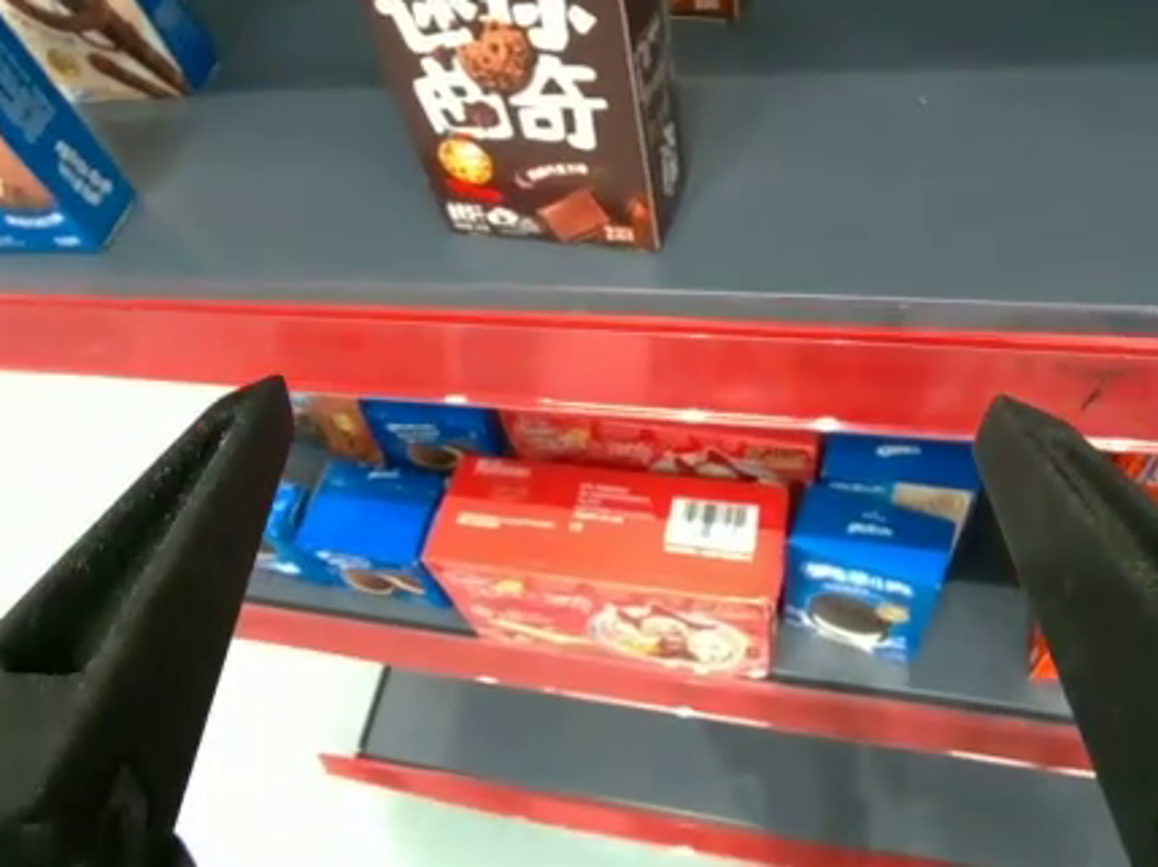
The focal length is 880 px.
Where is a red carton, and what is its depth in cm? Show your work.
Location: (597, 563)
Opposite edges: (428, 548), (780, 584)
Span in pixels = √((780 − 428)² + (584 − 548)²) = 354 px
Physical span ≈ 23.8 cm
Depth = focal length × physical span / span in pixels = 880 × 23.8 / 354 = 59.2 cm
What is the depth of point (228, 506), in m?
0.107
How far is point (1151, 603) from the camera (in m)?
0.089
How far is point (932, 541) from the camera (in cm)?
56.6
